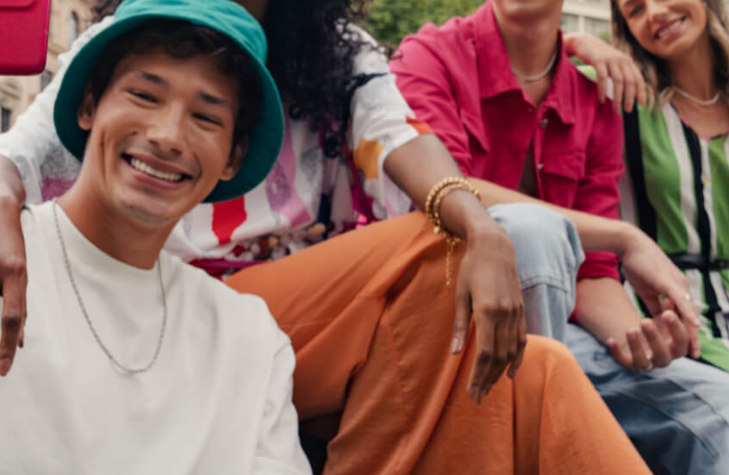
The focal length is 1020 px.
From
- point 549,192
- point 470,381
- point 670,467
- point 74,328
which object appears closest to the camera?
point 74,328

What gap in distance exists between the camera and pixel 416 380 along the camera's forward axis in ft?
7.34

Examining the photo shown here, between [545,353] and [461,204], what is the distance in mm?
372

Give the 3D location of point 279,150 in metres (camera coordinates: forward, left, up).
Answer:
(2.30, 0.19, 0.20)

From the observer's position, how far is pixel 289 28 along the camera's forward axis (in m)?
2.93

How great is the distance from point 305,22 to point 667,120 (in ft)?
4.33

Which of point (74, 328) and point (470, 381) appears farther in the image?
point (470, 381)

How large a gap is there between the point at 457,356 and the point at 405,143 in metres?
0.66

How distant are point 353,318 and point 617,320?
2.68 feet

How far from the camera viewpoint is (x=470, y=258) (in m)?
2.18

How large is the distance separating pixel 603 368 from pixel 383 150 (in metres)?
0.81

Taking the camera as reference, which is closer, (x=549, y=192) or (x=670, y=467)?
(x=670, y=467)

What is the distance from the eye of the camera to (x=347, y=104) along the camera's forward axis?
2.87m

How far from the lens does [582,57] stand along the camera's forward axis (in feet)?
11.6

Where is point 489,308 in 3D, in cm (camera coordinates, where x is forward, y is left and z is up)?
(208, -25, -14)

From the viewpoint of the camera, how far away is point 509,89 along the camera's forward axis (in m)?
3.24

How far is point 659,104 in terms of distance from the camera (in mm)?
3550

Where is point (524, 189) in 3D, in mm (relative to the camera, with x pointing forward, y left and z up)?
(3301, -504, 156)

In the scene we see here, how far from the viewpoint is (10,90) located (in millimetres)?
34819

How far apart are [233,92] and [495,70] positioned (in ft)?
4.67

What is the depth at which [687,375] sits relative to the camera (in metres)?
2.65

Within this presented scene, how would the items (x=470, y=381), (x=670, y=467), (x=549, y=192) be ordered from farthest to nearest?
(x=549, y=192) > (x=670, y=467) > (x=470, y=381)

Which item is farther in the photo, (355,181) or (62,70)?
(355,181)
